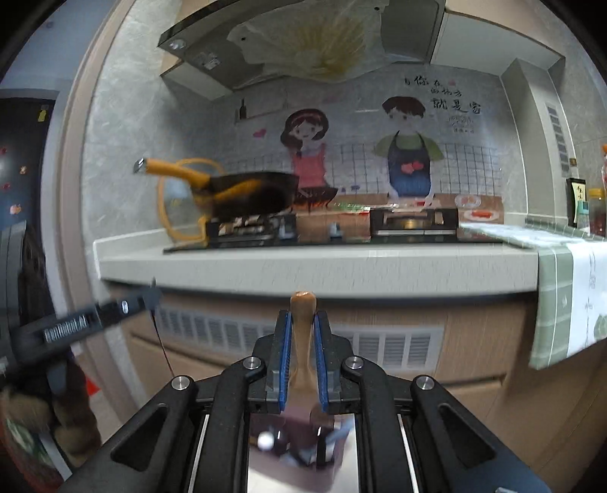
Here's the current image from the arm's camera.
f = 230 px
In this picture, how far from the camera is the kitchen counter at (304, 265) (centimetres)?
28.9 cm.
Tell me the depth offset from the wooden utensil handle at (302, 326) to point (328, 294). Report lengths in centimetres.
16.5 cm.
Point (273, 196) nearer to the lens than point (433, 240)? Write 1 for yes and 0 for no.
0
